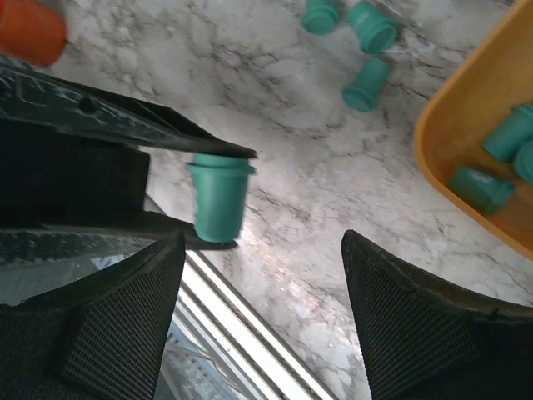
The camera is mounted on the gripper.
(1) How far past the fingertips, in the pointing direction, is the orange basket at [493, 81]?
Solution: ~182 millimetres
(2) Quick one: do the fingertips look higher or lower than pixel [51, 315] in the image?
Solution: higher
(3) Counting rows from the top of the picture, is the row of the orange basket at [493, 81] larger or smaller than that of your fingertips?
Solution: smaller
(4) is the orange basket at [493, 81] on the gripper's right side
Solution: yes
